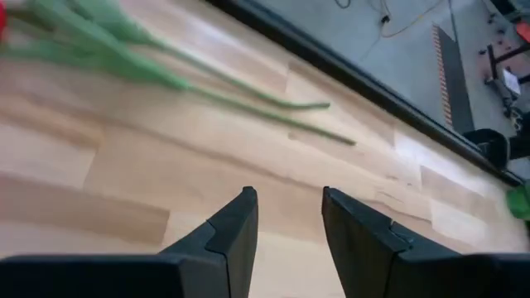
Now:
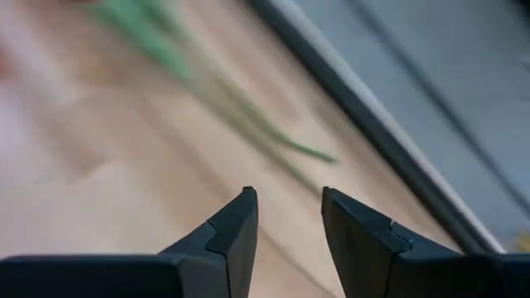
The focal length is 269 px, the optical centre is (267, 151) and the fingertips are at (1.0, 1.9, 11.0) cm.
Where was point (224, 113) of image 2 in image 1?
[232, 104]
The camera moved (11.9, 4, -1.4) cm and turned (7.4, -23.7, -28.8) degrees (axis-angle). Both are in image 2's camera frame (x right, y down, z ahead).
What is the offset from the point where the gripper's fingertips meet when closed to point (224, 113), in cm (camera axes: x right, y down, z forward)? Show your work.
Match in image 1: (232, 104)
Lens distortion: small
Corrected for the turn = (232, 104) rotated by (-7.4, 23.7, 28.8) degrees = (360, 154)
Parallax in x = 360 - 224 = 136 px
Pixels from centre = 360 - 267 = 93 px
Depth = (focal length × move right - pixels from centre × move ahead) / parallax = (269 × 11.9 - 93 × (-1.4)) / 136 = (3201.1 - (-130.2)) / 136 = 3331.3 / 136 = 24.5 cm
Right of the camera = (x - centre x) × depth / focal length = (224 - 267) × 24.5 / 269 = -3.9 cm
Down from the camera = (y - centre y) × depth / focal length = (113 - 151) × 24.5 / 269 = -3.5 cm
Offset = (right, down, depth) - fingertips = (-3.9, -3.5, 24.5) - (1.0, 1.9, 11.0) = (-4.9, -5.4, 13.5) cm
Would the fingertips close on that exact spot? no
